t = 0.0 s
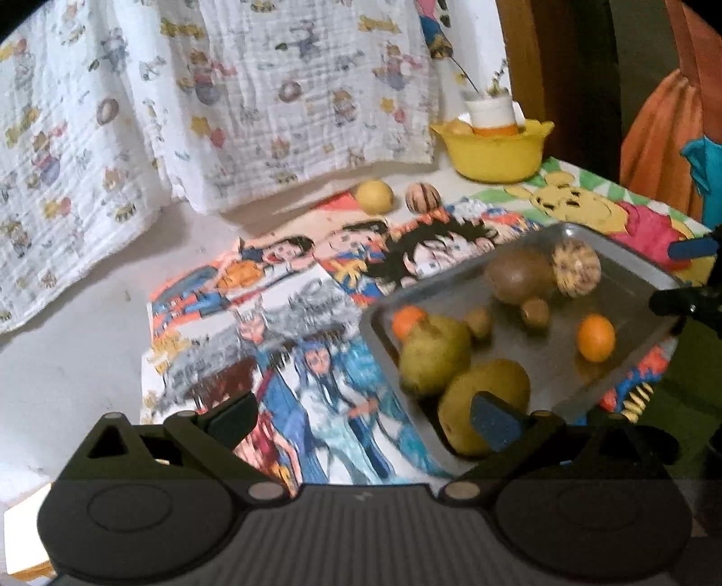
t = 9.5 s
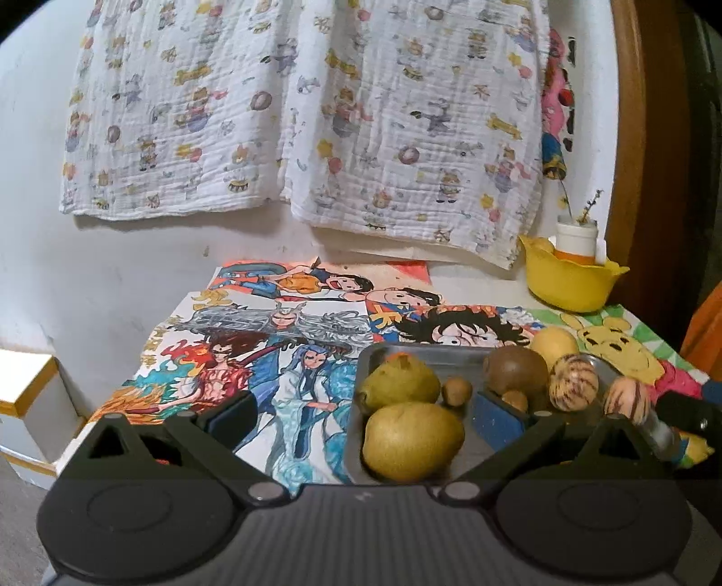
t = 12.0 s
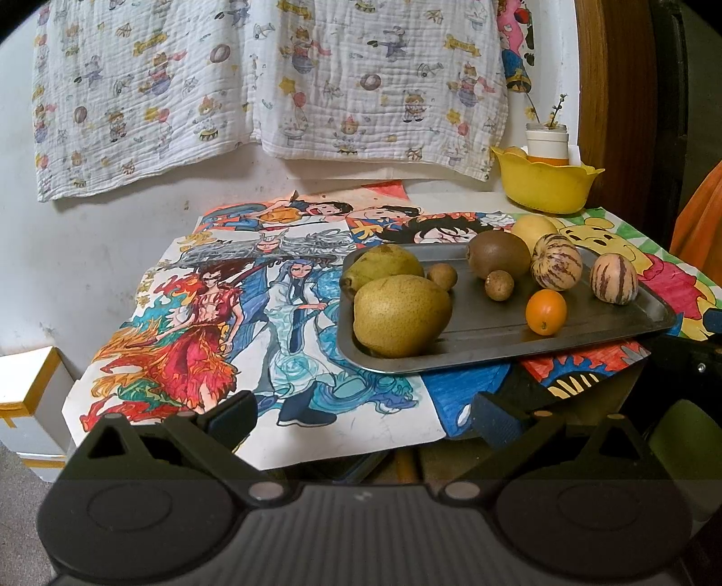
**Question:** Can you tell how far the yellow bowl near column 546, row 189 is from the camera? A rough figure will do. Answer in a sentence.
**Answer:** Its depth is about 48 centimetres.

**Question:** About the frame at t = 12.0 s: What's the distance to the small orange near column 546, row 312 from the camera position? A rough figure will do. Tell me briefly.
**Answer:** Estimated at 21 centimetres.

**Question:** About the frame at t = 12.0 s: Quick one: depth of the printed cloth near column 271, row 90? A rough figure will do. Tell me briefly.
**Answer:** 42 centimetres.

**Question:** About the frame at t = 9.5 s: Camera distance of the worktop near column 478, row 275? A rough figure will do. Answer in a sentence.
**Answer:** It's roughly 64 centimetres from the lens.

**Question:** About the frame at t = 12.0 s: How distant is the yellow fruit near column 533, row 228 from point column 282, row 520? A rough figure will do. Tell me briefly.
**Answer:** Around 34 centimetres, point to point.

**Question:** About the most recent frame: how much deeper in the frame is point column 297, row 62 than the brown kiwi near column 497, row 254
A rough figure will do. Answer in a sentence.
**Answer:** Depth difference is 13 centimetres.

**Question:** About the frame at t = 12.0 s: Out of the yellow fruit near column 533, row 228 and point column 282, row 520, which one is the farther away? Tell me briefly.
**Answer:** the yellow fruit near column 533, row 228

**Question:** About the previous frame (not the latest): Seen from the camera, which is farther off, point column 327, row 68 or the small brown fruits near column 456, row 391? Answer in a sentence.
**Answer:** Point column 327, row 68, it's more distant.

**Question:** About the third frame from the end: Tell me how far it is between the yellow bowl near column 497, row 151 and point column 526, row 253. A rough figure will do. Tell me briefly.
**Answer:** Somewhere around 27 centimetres.

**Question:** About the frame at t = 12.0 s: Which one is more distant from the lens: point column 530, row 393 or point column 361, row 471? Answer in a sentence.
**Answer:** Point column 530, row 393 is further.

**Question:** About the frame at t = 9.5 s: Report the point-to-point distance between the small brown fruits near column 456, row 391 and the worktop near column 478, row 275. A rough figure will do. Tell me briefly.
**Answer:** 42 centimetres or so.

